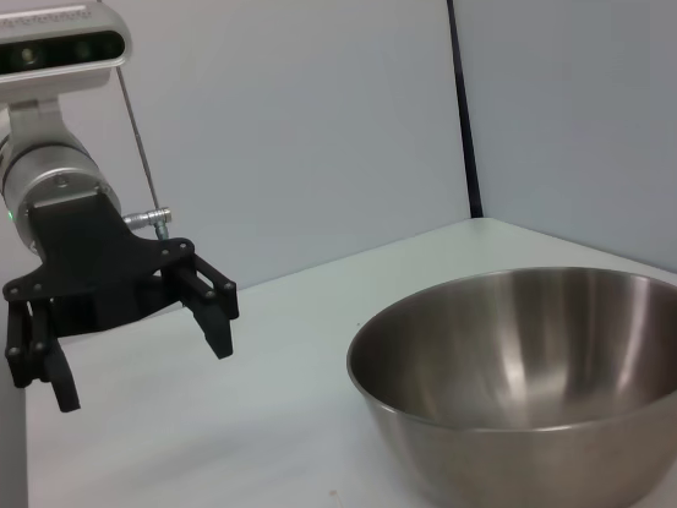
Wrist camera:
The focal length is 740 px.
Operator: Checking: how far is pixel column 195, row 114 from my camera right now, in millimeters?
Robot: About 827 millimeters from the camera.
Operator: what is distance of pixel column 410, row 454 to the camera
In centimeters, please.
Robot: 41.5 centimeters or so.
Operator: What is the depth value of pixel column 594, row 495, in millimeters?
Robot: 392 millimeters.
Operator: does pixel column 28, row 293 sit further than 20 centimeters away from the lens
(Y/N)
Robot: Y
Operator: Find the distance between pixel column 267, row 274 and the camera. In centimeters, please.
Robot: 90.9 centimeters or so.
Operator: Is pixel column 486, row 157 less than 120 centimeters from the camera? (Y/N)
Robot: Y
